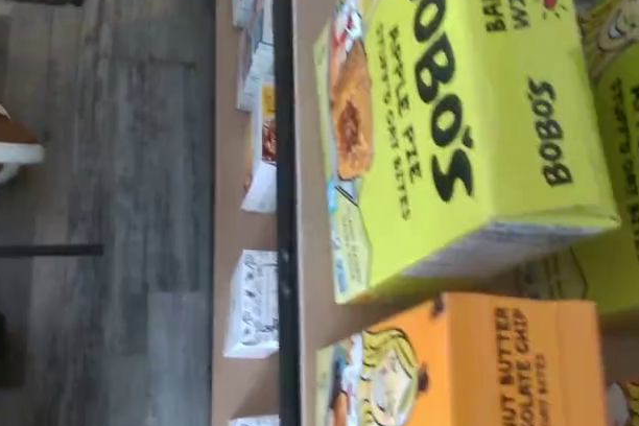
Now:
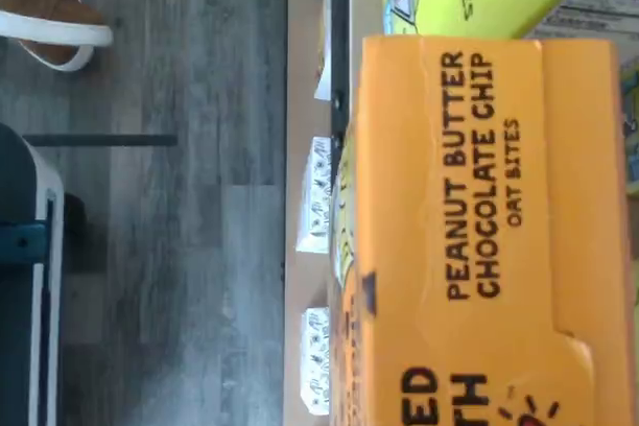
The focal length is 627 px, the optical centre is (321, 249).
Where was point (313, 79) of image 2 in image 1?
[240, 191]
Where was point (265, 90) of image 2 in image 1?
[192, 200]
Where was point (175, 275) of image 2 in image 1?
[98, 385]
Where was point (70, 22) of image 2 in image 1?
[1, 140]
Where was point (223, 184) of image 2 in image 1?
[150, 291]
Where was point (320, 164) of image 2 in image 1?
[250, 275]
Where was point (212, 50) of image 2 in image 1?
[140, 163]
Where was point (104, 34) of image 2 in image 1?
[37, 153]
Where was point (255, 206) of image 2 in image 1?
[181, 312]
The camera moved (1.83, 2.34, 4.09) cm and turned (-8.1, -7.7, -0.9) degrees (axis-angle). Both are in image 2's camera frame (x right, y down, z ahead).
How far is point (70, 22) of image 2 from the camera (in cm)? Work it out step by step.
Same point in image 1: (1, 140)
Lens distortion: small
With the camera's turn undone = (1, 140) rotated by (8.1, 7.7, 0.9) degrees = (94, 50)
Disparity in y = 50 - 22 = 28 px
Pixels from centre = 50 - 249 = -199 px
Depth = (focal length * move down - pixels from centre * move ahead) / disparity = (627 * 2.34 - (-199) * 4.09) / 28 = (1467.18 - (-813.91)) / 28 = 2281.09 / 28 = 81.5 cm
